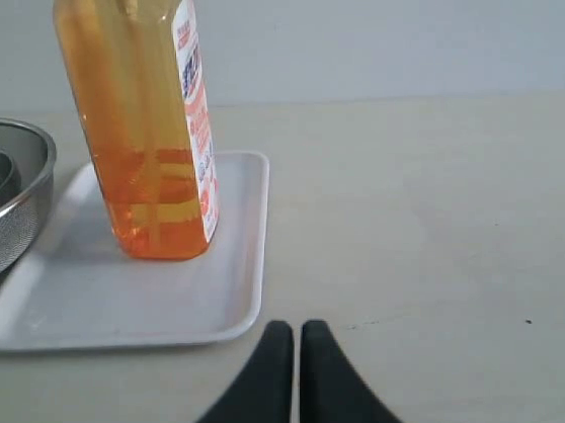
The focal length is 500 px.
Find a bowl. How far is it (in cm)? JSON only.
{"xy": [14, 223], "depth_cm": 35.6}
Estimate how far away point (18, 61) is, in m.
0.63
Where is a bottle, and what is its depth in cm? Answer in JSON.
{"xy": [131, 51], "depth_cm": 31.4}
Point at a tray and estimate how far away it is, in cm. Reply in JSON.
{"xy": [75, 293], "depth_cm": 38.2}
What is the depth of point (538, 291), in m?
0.37
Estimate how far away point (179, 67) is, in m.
0.33
